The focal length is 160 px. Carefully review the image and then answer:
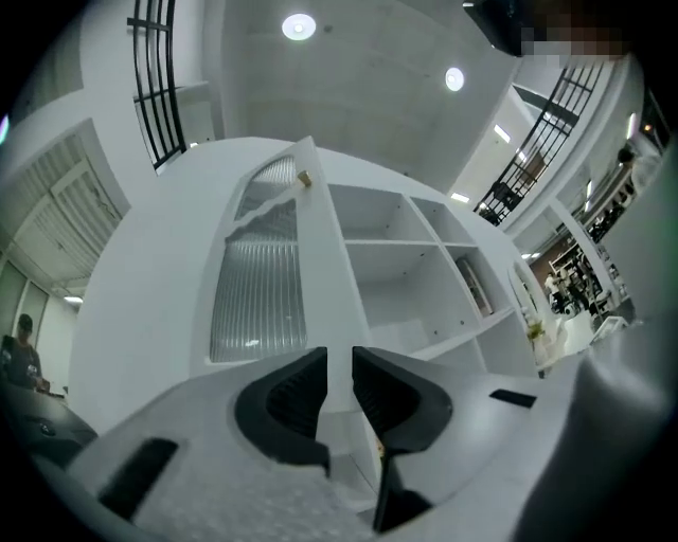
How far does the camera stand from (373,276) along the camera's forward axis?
622mm

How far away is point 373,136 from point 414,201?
4628mm

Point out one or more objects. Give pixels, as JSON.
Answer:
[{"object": "knob", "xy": [303, 179]}]

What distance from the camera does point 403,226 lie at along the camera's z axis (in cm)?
69.5

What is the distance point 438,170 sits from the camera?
13.428 ft

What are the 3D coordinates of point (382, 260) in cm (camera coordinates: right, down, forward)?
(14.9, -3.5, 53.3)

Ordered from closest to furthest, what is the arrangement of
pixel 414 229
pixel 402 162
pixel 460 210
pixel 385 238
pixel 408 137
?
pixel 414 229 → pixel 385 238 → pixel 460 210 → pixel 408 137 → pixel 402 162

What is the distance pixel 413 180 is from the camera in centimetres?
150.4

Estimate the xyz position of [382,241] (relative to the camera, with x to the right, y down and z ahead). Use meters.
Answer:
(0.128, -0.086, 0.456)

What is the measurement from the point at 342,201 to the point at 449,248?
1.569 feet

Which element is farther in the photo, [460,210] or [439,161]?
[439,161]

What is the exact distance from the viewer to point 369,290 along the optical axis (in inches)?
25.05

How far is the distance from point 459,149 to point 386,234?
5.477m

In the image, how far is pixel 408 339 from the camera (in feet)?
1.817

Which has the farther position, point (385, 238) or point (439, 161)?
point (439, 161)

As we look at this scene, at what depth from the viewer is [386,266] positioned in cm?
57.0

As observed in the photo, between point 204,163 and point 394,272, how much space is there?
175.0cm

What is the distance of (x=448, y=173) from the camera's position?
401.6cm
